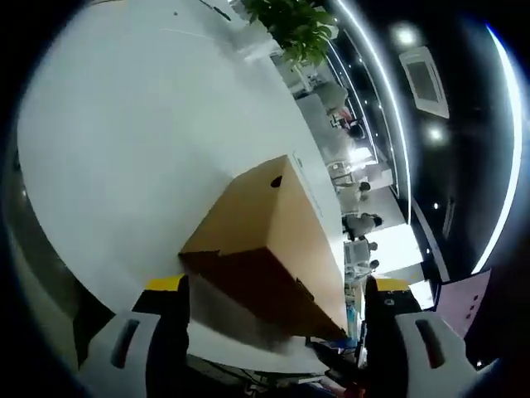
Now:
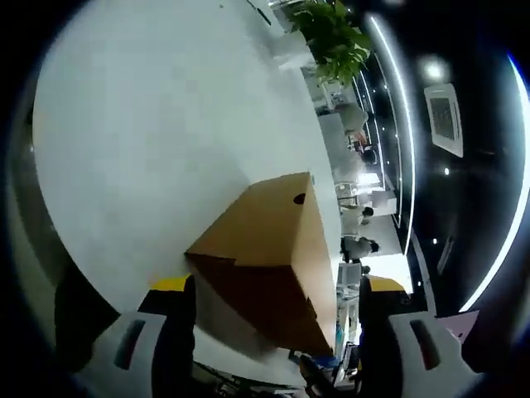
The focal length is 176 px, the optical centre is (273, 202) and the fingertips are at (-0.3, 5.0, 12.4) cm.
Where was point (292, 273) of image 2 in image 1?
[271, 254]
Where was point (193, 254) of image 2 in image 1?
[185, 253]
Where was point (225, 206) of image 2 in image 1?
[212, 203]
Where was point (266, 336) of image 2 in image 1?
[278, 326]
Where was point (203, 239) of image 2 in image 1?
[194, 237]
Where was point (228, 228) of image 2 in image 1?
[216, 222]
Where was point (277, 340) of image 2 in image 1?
[288, 328]
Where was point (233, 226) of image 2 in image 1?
[219, 220]
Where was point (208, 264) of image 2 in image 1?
[202, 264]
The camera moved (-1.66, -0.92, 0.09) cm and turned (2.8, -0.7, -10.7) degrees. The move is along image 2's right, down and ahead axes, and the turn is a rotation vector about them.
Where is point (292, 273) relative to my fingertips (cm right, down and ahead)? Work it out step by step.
Match in image 1: (271, 254)
Lens distortion: small
With the camera's turn undone = (271, 254) rotated by (-2.8, 0.7, 10.7) degrees = (263, 262)
Parallax in x = 263 − 292 = -29 px
Pixels from centre = 263 − 273 = -10 px
Depth = (focal length × move right − pixels from centre × move ahead) / parallax = (176 × (-1.66) − (-10) × 0.09) / (-29) = (-292.16 − (-0.9)) / (-29) = -291.26 / (-29) = 10.0 cm
Right of the camera ≈ 1.1 cm
Down from the camera ≈ 4.3 cm
Offset = (right, down, depth) − fingertips = (1.1, 4.3, 10.0) − (-0.3, 5.0, 12.4) = (1.4, -0.7, -2.4) cm
Would the fingertips close on that exact spot? yes
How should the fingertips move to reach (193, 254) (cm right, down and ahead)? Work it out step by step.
Match in image 1: (185, 253)
Lens distortion: too large to triangulate
Depth by eye ≈ 14.5 cm
Right of the camera ≈ -7.4 cm
Down from the camera ≈ 4.7 cm
Offset = (right, down, depth) − fingertips = (-7.4, 4.7, 14.5) − (-0.3, 5.0, 12.4) = (-7.1, -0.3, 2.1) cm
Would the fingertips close on that exact spot? no
